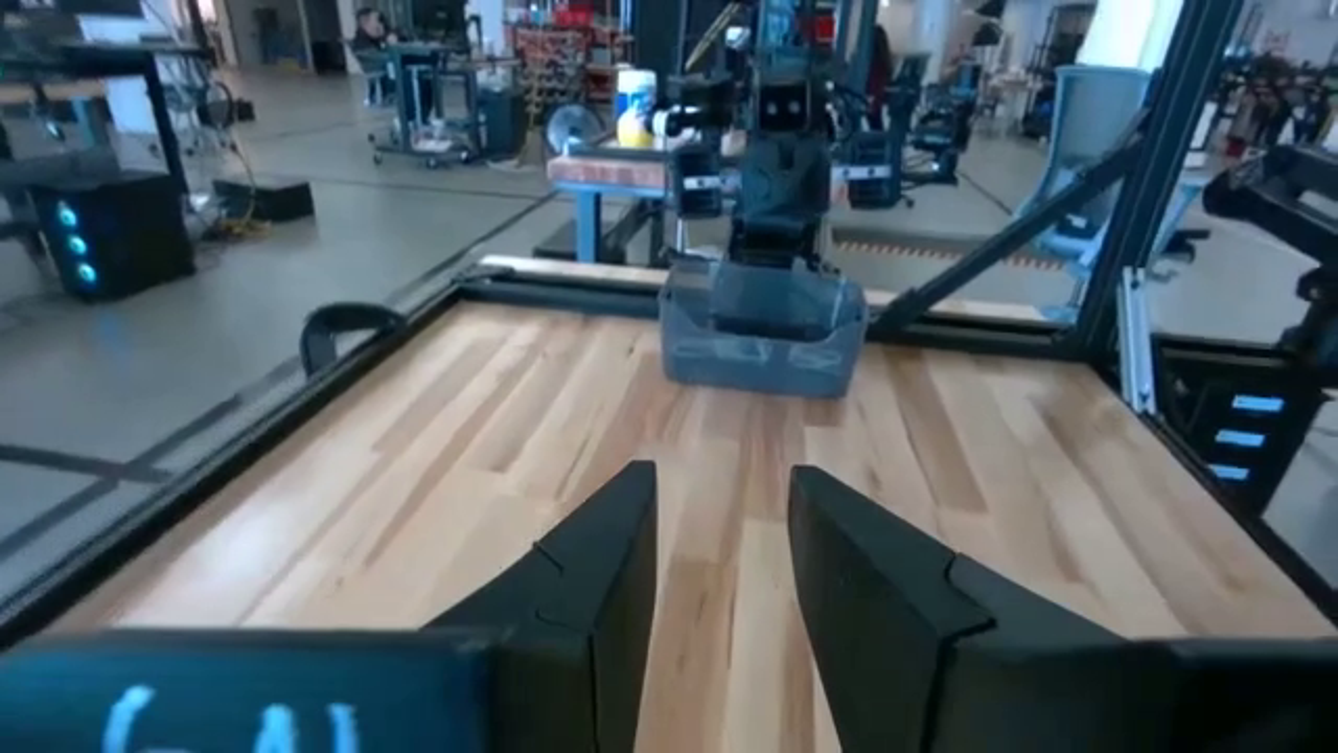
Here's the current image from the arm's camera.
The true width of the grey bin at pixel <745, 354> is 0.187 m.
